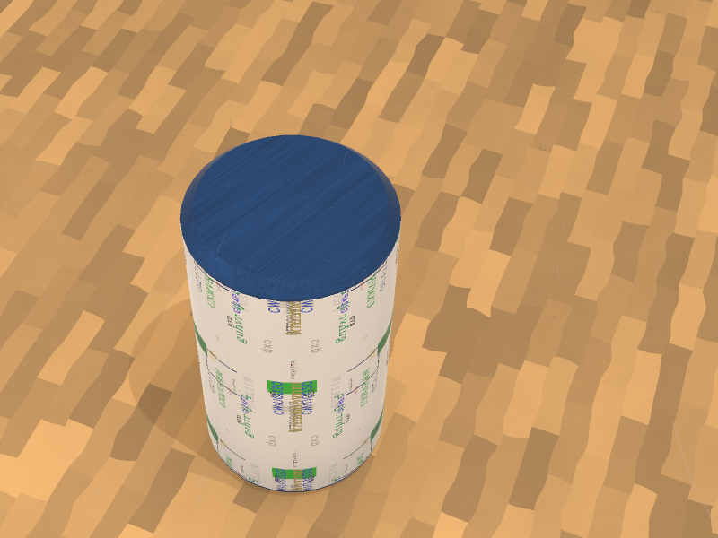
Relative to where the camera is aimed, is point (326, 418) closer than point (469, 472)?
Yes

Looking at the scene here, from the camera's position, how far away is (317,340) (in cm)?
33.4

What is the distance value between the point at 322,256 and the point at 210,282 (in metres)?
0.033

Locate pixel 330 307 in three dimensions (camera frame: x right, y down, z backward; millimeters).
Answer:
(-8, 11, -324)

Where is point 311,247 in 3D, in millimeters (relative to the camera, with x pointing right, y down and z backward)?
(-14, -6, -324)

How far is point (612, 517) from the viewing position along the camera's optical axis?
0.408 m

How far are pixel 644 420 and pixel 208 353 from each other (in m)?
0.177

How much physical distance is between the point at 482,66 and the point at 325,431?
252 millimetres

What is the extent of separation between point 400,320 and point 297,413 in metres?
0.107

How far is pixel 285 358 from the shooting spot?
34.0cm

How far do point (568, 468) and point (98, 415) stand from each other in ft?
0.584

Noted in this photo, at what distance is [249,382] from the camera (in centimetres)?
35.4

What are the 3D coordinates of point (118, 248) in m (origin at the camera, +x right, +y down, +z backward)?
(-0.102, -0.009, -0.480)

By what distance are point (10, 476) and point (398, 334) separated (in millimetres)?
158

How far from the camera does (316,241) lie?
0.326 metres

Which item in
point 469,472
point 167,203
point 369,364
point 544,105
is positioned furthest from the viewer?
point 544,105

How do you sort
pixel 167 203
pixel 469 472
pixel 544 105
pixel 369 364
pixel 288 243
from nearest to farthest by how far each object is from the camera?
pixel 288 243
pixel 369 364
pixel 469 472
pixel 167 203
pixel 544 105

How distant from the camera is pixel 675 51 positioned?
0.574 metres

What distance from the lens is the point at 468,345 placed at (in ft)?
1.490

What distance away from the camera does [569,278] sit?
478 millimetres

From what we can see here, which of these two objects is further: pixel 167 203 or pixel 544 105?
pixel 544 105

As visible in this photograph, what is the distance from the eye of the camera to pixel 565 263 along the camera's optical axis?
48.3 centimetres

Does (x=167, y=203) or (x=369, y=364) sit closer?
(x=369, y=364)
